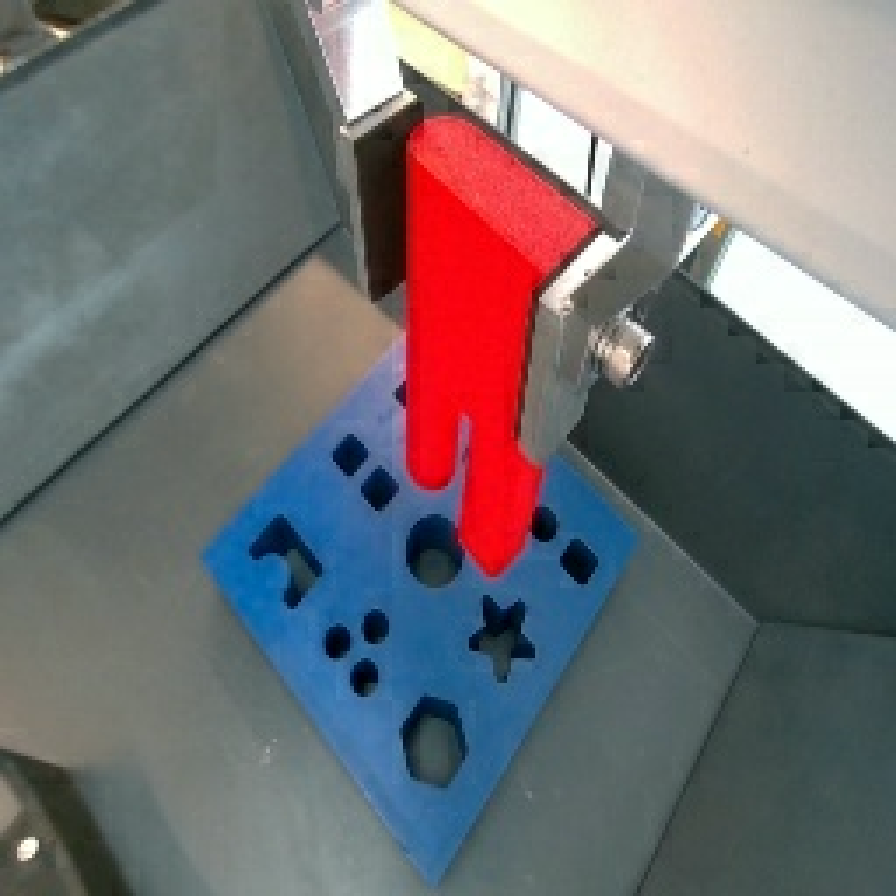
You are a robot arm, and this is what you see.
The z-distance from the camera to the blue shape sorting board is three hundred sixty-two millimetres.
